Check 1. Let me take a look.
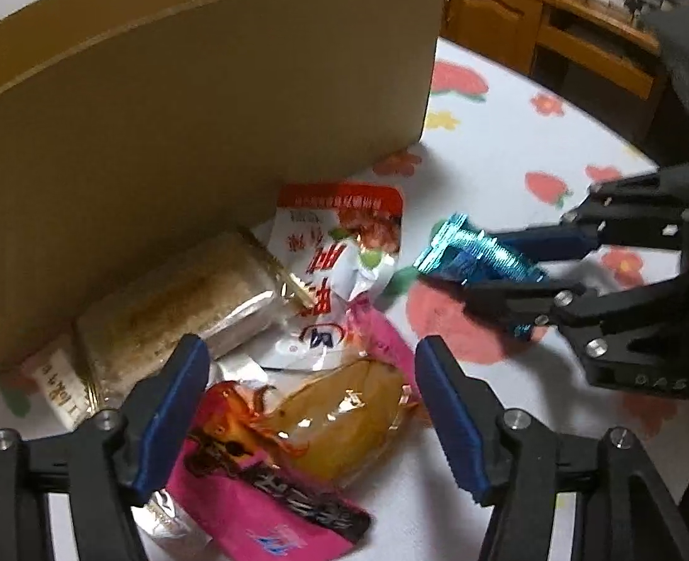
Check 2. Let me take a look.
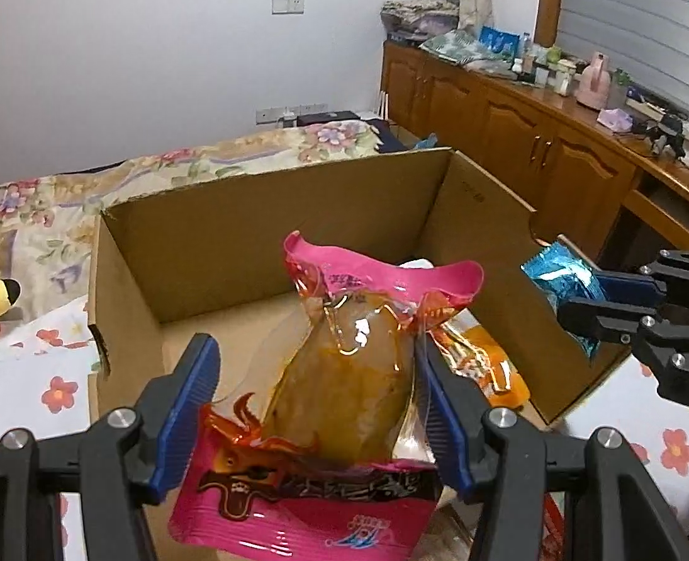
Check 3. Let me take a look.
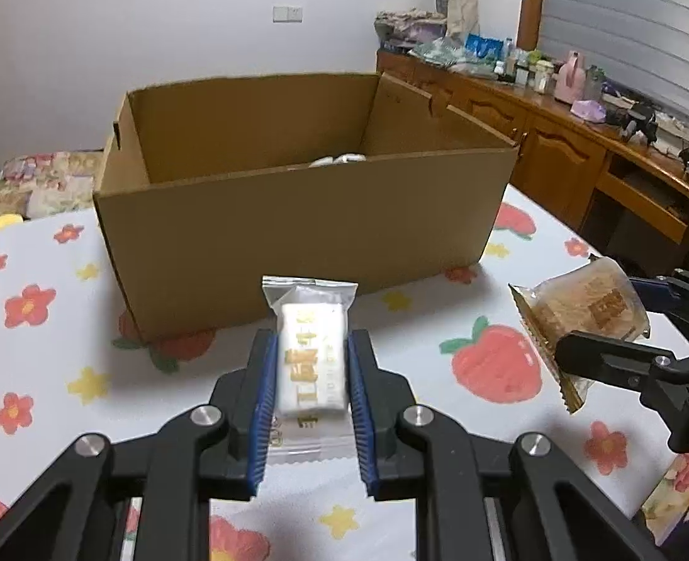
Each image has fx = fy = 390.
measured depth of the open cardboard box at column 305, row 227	23.6cm
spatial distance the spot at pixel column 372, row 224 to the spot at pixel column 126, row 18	195.8cm
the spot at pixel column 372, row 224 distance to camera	25.9cm
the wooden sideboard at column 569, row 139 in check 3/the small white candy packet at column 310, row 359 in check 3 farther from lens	The wooden sideboard
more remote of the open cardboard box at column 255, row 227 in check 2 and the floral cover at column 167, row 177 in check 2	The floral cover
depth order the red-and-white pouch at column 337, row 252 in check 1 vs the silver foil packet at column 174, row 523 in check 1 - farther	The red-and-white pouch
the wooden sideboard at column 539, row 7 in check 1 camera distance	86.4cm
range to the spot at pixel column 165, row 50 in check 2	143.4cm
